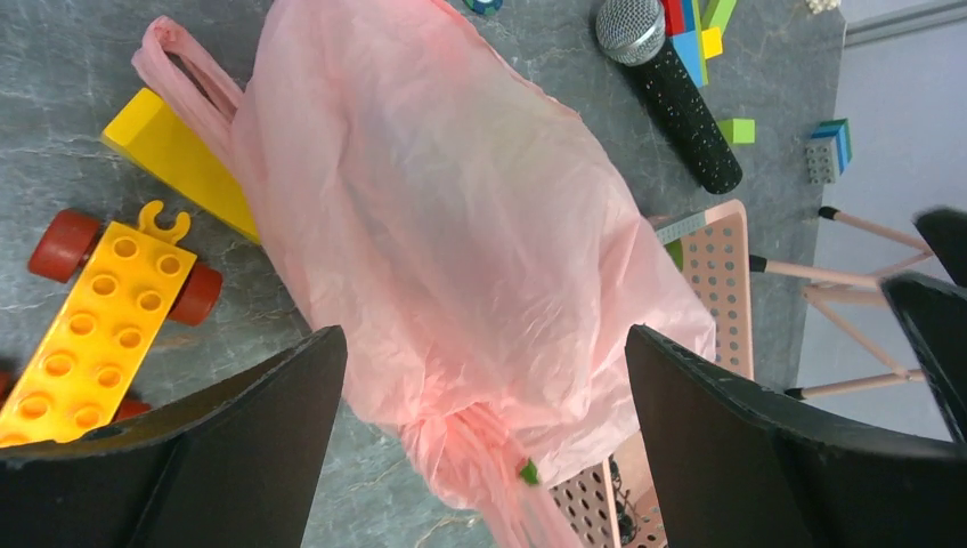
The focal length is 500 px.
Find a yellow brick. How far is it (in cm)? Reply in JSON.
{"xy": [149, 136], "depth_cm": 19.7}
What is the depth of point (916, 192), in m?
0.70
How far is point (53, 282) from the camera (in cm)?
19.8
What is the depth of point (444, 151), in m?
0.18
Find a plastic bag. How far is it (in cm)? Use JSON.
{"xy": [457, 236], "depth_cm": 17.7}
